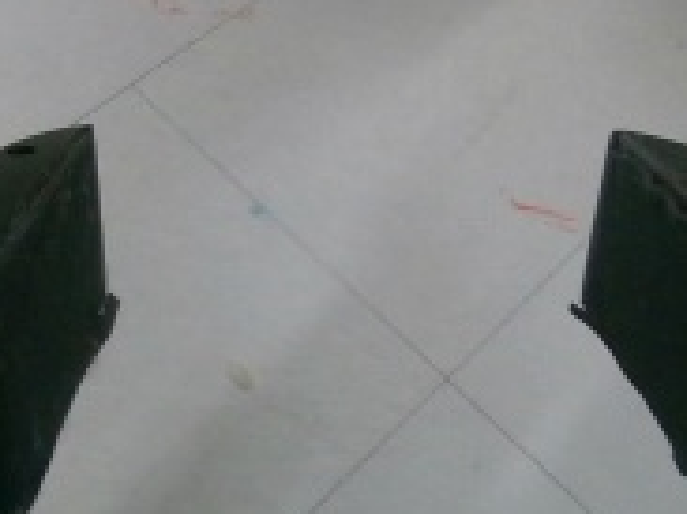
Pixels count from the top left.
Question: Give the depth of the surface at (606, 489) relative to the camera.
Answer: 5.6 inches

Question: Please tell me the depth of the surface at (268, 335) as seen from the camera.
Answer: 6.0 inches

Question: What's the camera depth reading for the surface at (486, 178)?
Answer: 6.7 inches

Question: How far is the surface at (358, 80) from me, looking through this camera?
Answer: 7.1 inches

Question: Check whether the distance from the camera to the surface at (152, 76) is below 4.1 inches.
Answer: no

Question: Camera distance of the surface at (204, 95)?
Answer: 6.9 inches

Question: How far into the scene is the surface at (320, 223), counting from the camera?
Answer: 6.4 inches

